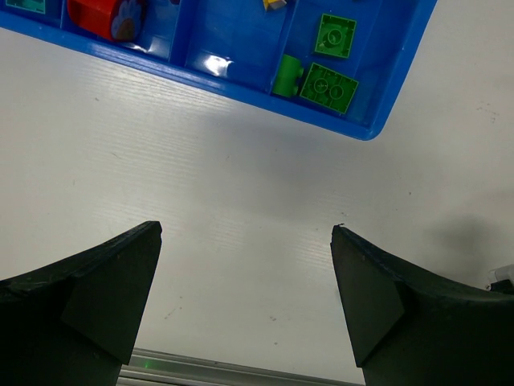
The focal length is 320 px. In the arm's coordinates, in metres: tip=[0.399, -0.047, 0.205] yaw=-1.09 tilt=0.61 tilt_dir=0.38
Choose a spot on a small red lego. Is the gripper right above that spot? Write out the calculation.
Small red lego: pixel (115, 20)
Where the gripper would land: (240, 162)
Error right in the image ≈ -0.093 m
Error up in the image ≈ 0.120 m
Image right, in the arm's axes = (cos(yaw), sin(yaw)) = (cos(-1.09), sin(-1.09)) = (0.462, -0.887)
Image up, in the arm's axes = (-sin(yaw), cos(yaw)) = (0.887, 0.462)
Move = error right * image right + error up * image up = -0.093 * (0.462, -0.887) + 0.120 * (0.887, 0.462) = (0.063, 0.138) m
Goal = tip + move = (0.399, -0.047) + (0.063, 0.138) = (0.462, 0.091) m
Distance to move = sqrt(0.063^2 + 0.138^2) = 0.152 m
Lined up (within 0.02 m)? 0.152 >= 0.02, so no
